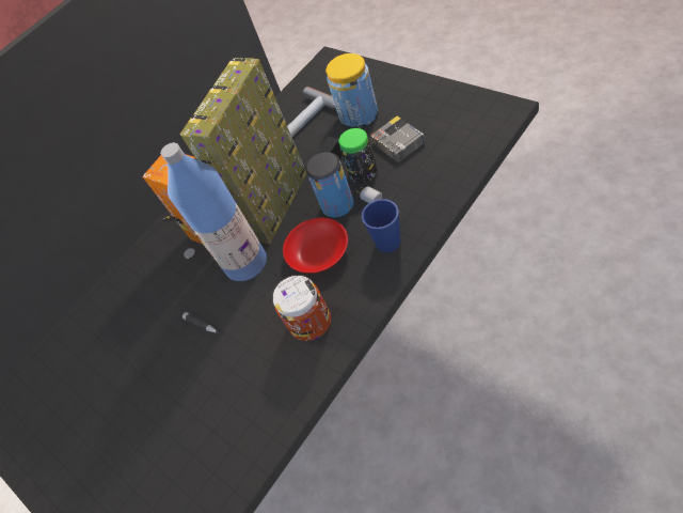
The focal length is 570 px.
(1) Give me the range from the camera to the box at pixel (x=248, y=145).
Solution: It's roughly 1.004 m from the lens.
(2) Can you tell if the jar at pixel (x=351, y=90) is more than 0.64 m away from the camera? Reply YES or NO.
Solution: YES
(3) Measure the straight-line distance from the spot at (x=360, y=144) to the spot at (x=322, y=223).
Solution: They're about 0.166 m apart.
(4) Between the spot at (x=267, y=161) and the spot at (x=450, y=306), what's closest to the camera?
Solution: The closer one is the spot at (x=267, y=161).
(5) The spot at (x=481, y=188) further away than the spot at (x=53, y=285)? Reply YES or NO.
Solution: NO
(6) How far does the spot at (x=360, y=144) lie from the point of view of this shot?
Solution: About 1.084 m from the camera.
